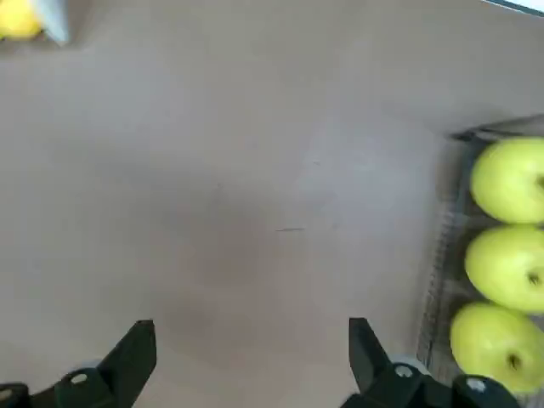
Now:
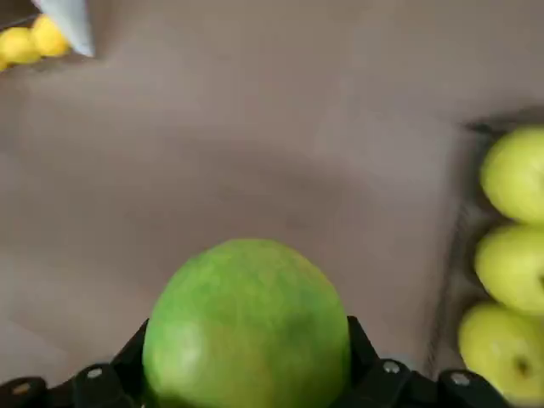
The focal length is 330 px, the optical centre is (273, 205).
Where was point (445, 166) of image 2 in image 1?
[434, 172]
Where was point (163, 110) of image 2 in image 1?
[148, 105]
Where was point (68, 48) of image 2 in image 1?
[39, 30]
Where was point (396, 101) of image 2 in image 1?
[389, 109]
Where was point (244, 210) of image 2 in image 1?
[234, 213]
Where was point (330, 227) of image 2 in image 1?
[323, 231]
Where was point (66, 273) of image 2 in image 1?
[19, 285]
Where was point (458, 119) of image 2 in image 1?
[445, 128]
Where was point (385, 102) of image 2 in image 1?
[379, 110]
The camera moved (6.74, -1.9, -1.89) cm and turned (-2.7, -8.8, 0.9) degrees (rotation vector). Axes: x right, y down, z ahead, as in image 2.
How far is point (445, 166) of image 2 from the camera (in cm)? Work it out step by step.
In image 1: (434, 172)
Lens distortion: small
With the camera's turn undone = (434, 172) rotated by (2.7, 8.8, -0.9) degrees = (503, 149)
Shift in x = 503 − 445 = 58 px
Pixels from centre = 503 − 273 = 230 px
Depth = (focal length × move right − pixels from centre × move ahead) / shift = (330 × 6.74 − 230 × (-1.89)) / 58 = (2224.2 − (-434.7)) / 58 = 2658.9 / 58 = 45.8 cm
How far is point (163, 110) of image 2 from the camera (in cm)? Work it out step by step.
In image 1: (148, 105)
Lens distortion: small
With the camera's turn undone = (148, 105) rotated by (2.7, 8.8, -0.9) degrees = (200, 94)
Shift in x = 200 − 163 = 37 px
Pixels from centre = 200 − 273 = -73 px
Depth = (focal length × move right − pixels from centre × move ahead) / shift = (330 × 6.74 − (-73) × (-1.89)) / 37 = (2224.2 − 137.97) / 37 = 2086.23 / 37 = 56.4 cm
